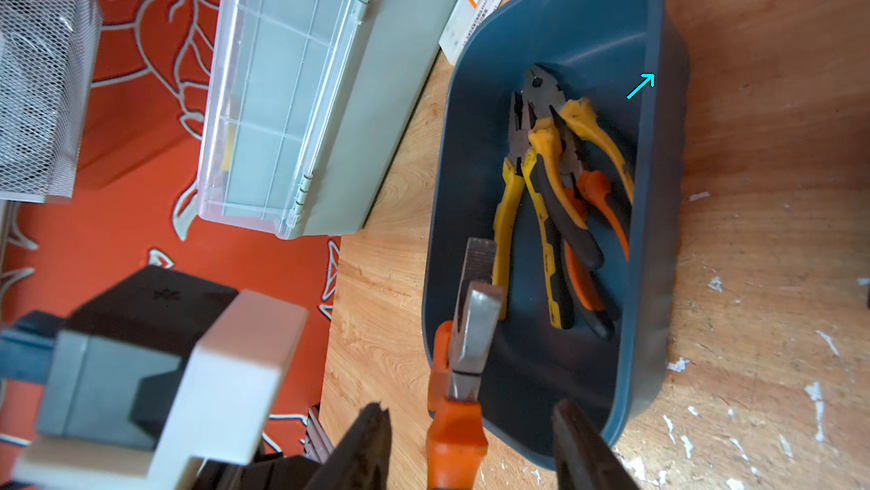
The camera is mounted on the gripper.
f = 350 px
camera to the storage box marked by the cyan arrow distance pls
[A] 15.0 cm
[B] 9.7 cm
A
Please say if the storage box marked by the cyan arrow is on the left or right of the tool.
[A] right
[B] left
A
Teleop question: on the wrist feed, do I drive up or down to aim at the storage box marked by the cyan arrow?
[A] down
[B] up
B
